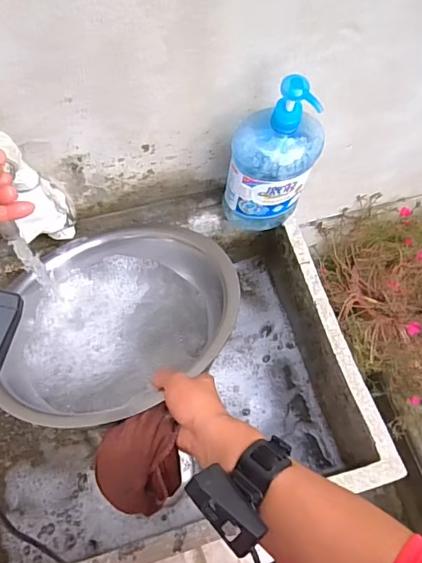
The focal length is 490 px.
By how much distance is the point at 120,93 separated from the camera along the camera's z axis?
583 millimetres

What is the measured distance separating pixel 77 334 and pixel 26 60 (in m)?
0.383

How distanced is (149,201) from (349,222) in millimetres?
476

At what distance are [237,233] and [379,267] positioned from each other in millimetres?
397

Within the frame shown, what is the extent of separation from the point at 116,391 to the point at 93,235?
0.253 meters

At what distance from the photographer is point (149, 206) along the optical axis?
0.795 meters

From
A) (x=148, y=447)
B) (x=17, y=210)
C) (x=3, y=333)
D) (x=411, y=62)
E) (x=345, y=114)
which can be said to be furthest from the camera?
(x=345, y=114)

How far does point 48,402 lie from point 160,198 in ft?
1.161

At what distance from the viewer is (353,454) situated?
755 mm

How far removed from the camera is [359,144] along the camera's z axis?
0.813m

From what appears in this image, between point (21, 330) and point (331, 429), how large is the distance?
52.6cm

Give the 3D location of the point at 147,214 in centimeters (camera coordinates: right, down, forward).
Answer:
(-10.2, -10.8, 79.3)

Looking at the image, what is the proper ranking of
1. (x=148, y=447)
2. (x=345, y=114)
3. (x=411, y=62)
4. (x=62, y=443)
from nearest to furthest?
(x=148, y=447), (x=411, y=62), (x=345, y=114), (x=62, y=443)

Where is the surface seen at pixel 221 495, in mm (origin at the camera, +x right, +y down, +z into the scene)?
(9, 177, 400)

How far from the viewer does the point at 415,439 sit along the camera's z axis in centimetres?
110.7

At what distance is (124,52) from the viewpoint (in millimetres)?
534

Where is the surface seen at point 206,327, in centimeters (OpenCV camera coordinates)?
(-0.6, 6.8, 71.4)

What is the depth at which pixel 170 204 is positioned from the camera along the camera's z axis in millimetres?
803

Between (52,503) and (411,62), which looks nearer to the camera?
(411,62)

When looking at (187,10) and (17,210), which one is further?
(187,10)

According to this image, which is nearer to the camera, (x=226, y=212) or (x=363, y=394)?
(x=363, y=394)

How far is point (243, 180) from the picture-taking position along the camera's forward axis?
66.4 cm

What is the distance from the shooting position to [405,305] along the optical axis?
3.552ft
